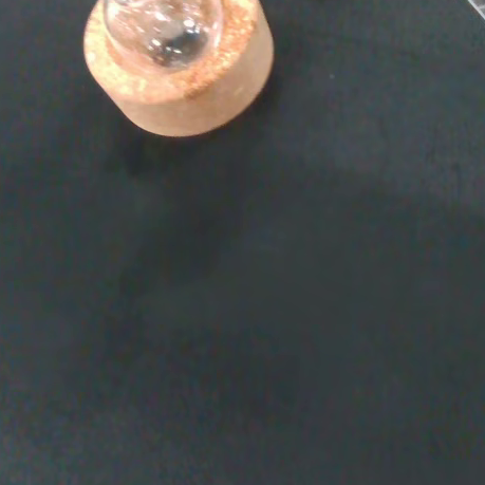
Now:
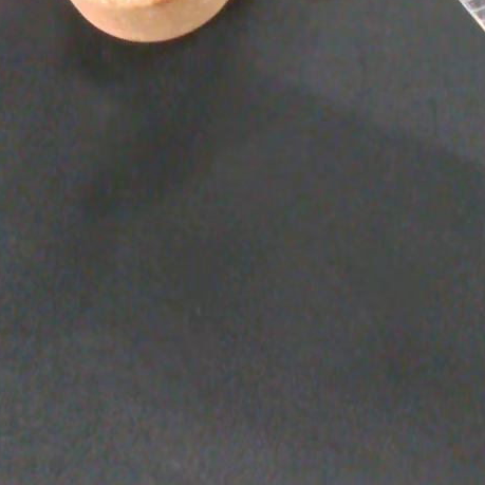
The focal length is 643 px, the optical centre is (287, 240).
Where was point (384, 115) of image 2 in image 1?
[408, 183]
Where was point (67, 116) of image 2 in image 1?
[110, 207]
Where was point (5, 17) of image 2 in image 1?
[62, 127]
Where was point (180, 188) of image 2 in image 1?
[211, 265]
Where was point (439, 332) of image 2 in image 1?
[482, 399]
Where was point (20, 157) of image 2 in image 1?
[67, 247]
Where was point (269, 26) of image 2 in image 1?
[295, 114]
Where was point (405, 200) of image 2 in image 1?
[435, 262]
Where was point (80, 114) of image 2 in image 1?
[123, 204]
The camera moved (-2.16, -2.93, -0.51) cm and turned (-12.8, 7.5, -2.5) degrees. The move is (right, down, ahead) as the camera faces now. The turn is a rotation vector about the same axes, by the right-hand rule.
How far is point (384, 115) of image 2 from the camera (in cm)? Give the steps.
Match in image 1: (408, 183)
Lens distortion: small
Without the rotation = (408, 183) rotated by (12.8, -7.5, 2.5) degrees = (331, 39)
Shift in y = 39 - 115 = -76 px
Pixels from centre = 39 - 240 = -201 px
Depth = (focal length * move down - pixels from centre * move ahead) / shift = (643 * (-2.93) - (-201) * (-0.51)) / (-76) = (-1883.99 - 102.51) / (-76) = -1986.5 / (-76) = 26.1 cm
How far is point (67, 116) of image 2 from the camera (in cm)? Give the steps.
Match in image 1: (110, 207)
Lens distortion: small
Without the rotation = (110, 207) rotated by (12.8, -7.5, 2.5) degrees = (11, 43)
Shift in y = 43 - 116 = -73 px
Pixels from centre = 43 - 240 = -197 px
Depth = (focal length * move down - pixels from centre * move ahead) / shift = (643 * (-2.93) - (-197) * (-0.51)) / (-73) = (-1883.99 - 100.47) / (-73) = -1984.46 / (-73) = 27.2 cm
